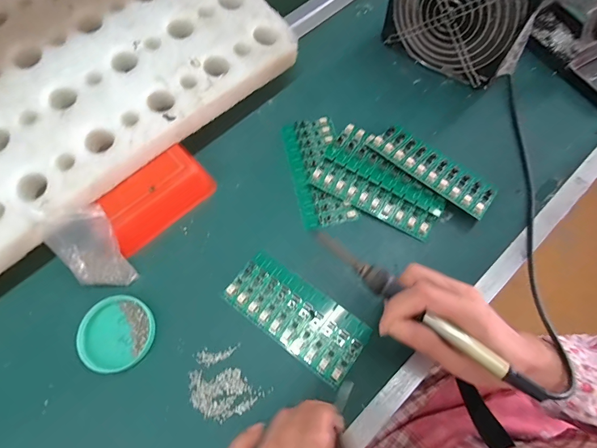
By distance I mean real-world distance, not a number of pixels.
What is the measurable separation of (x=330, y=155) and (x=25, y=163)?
298 millimetres

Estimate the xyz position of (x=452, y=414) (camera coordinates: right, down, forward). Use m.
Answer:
(0.172, 0.212, 0.388)

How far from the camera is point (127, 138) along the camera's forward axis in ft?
1.11

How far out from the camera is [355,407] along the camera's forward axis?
11.99 inches

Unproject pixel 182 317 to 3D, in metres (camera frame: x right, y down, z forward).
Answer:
(-0.123, 0.100, 0.369)

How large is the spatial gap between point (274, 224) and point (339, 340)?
0.14 meters

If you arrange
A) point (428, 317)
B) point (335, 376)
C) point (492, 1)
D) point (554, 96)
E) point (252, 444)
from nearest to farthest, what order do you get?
point (252, 444)
point (428, 317)
point (335, 376)
point (492, 1)
point (554, 96)

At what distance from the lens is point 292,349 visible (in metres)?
0.33

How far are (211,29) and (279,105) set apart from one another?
0.11 metres

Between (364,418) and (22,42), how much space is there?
58.7 centimetres

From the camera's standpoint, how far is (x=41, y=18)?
1.196 feet

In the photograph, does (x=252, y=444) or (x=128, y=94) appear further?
(x=128, y=94)

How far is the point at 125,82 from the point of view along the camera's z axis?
1.172 ft

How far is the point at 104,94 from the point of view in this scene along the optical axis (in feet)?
1.15

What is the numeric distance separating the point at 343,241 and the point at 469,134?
0.21 meters

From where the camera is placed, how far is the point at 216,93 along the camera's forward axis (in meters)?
0.37

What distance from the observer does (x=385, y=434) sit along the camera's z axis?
1.354 ft

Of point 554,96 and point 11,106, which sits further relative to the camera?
point 554,96

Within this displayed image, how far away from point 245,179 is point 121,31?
0.662 feet

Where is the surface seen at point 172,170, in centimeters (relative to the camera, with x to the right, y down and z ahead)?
(-12.9, -5.5, 35.4)

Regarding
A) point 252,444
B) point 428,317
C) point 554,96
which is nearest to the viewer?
point 252,444

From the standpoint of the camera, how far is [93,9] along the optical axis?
1.233 feet
